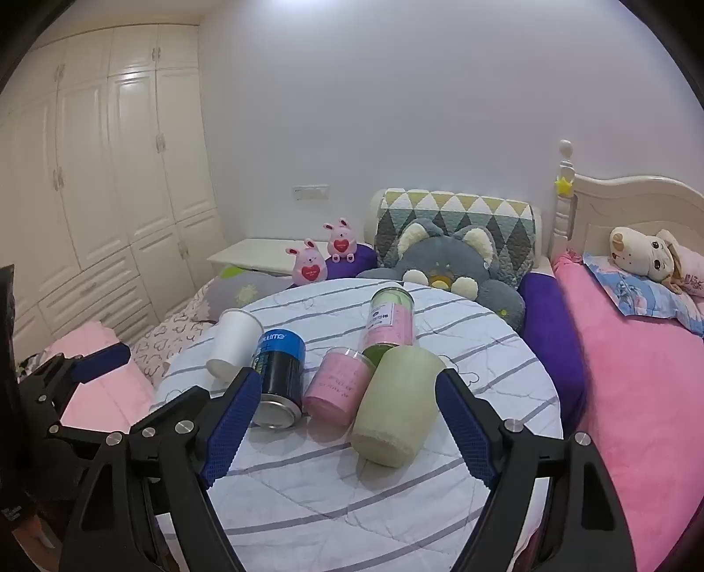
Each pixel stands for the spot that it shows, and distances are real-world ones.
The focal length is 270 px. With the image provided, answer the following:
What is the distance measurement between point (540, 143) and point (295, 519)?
4.316ft

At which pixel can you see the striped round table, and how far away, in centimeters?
(334,492), 20.4 centimeters

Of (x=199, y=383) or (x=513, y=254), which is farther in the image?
(x=513, y=254)

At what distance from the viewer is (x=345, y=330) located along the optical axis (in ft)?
1.387

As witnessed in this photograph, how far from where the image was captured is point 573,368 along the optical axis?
43.6 centimetres

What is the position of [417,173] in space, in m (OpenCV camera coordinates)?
(0.323, -0.586, 1.119)

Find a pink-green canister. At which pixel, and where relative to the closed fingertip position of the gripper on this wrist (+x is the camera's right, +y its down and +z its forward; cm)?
[389,323], offset (4.9, -1.0, 19.2)

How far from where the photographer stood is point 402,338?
30.3 cm

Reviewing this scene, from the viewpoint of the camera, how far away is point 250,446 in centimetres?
25.1

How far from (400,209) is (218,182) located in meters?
1.503

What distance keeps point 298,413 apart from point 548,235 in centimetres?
122.1

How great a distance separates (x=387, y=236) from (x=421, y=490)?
3.335ft

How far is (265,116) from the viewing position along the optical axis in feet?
4.313

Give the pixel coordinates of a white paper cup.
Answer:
(232, 345)

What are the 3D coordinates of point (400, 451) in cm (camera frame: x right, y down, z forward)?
(4.3, 12.1, 19.3)

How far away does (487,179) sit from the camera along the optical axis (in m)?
0.970

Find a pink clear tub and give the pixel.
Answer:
(339, 385)

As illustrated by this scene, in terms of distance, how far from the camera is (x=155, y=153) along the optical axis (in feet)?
4.291

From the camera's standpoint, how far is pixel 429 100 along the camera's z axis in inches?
35.33

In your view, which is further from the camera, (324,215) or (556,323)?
(324,215)

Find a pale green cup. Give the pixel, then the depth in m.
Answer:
[396, 405], 0.217 m

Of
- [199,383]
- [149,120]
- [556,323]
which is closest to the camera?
[199,383]
